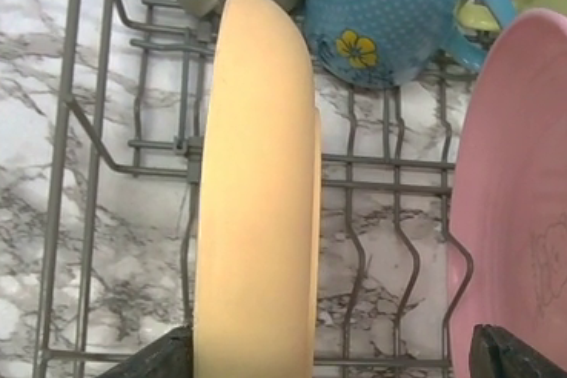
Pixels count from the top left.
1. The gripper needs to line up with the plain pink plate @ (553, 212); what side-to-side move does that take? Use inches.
right 3.5
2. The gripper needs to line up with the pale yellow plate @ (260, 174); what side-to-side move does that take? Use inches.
left 0.7
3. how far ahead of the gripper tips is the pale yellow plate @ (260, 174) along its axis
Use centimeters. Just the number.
2.3
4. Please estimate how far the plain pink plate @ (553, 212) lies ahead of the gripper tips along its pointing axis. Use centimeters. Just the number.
10.7
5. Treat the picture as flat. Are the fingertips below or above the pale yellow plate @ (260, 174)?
below
